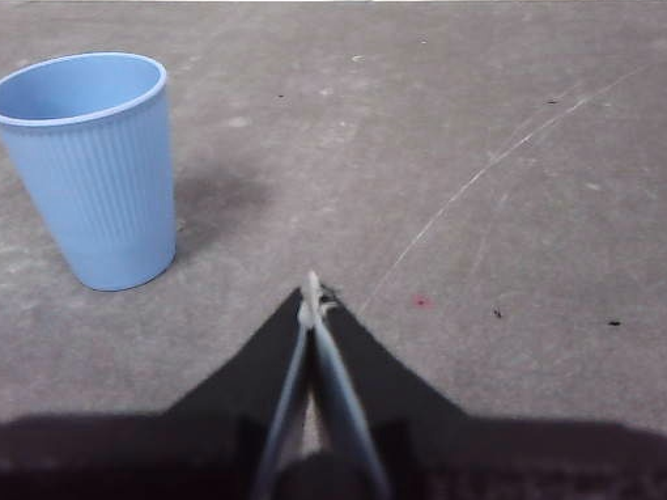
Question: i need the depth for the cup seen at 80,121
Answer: Approx. 24.8 cm

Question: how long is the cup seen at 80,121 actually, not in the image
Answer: Approx. 11.9 cm

